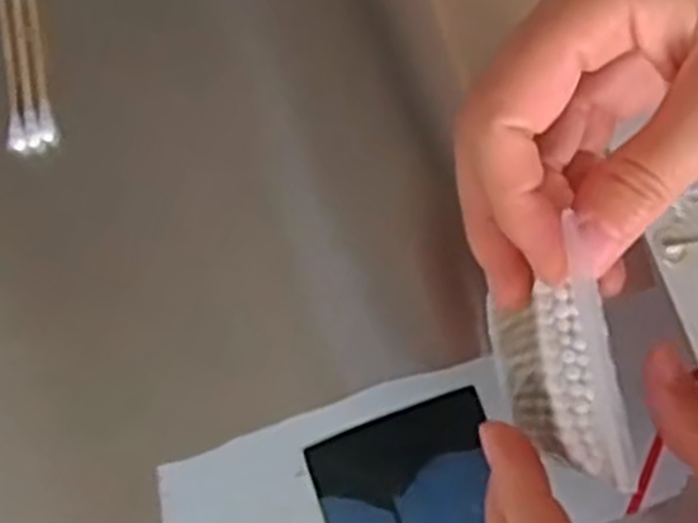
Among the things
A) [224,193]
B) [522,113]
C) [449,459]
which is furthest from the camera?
[224,193]

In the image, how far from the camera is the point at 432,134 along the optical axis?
647mm

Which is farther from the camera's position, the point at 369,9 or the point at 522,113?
the point at 369,9

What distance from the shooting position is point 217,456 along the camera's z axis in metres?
0.322

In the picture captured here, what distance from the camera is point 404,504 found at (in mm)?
317

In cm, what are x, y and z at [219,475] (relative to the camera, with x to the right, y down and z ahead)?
(-4.2, 7.0, 32.1)

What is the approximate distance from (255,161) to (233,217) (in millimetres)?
40

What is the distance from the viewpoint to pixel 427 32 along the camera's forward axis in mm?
626

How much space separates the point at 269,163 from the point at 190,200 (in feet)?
0.186

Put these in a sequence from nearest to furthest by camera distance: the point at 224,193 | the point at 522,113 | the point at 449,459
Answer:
the point at 522,113 → the point at 449,459 → the point at 224,193

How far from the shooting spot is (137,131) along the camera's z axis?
0.624 metres

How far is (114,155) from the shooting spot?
0.619m

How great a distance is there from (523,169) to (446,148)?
0.415 metres

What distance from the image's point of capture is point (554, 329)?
0.245 m

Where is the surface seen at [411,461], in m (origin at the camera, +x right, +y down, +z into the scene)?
(0.020, 0.066, 0.319)

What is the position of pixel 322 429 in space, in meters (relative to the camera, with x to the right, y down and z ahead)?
(-0.009, 0.055, 0.321)

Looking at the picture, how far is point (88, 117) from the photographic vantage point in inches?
24.18

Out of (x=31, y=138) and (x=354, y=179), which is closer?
(x=31, y=138)

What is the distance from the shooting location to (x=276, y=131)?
2.116 ft

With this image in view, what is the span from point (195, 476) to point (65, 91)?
36.0 cm

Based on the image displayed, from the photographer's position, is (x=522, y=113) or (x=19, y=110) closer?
(x=522, y=113)
